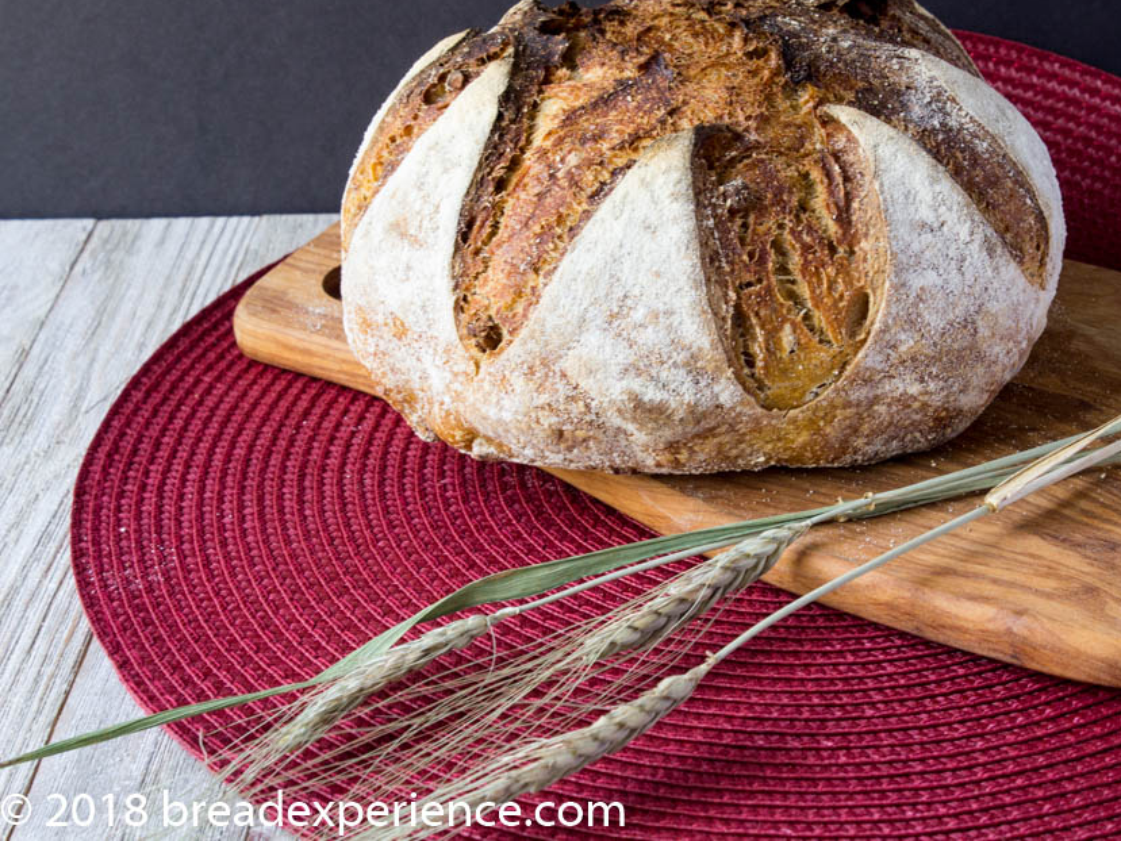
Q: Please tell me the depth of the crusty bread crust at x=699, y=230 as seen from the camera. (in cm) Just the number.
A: 62.9
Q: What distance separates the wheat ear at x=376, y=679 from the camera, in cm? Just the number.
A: 56.6
